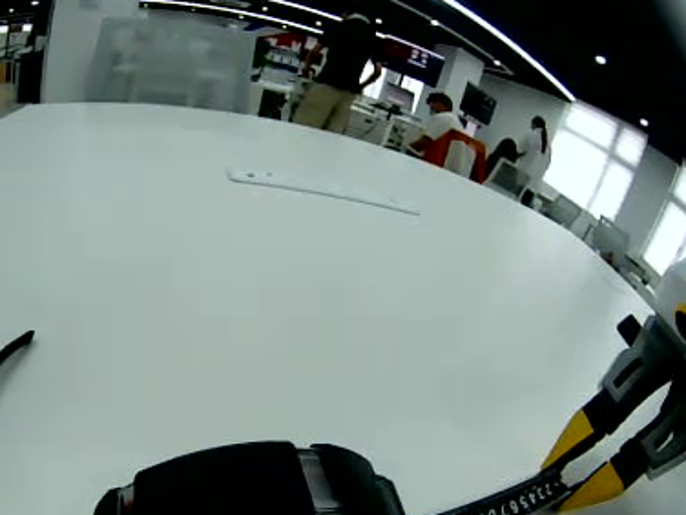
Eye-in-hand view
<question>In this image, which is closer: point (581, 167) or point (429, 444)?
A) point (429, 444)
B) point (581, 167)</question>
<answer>A</answer>
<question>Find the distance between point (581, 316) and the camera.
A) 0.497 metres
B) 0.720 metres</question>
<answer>A</answer>
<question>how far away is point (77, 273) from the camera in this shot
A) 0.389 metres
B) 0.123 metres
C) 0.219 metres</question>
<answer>C</answer>
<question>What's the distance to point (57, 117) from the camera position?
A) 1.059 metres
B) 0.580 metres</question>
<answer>B</answer>
